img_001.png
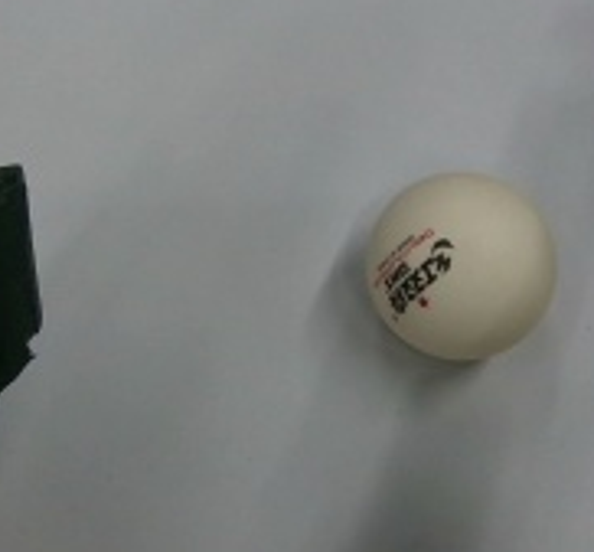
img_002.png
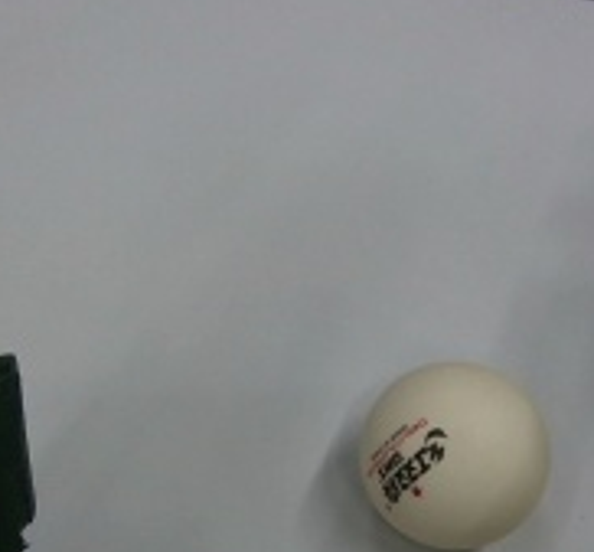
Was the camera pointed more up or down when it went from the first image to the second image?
up
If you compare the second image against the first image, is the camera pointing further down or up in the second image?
up
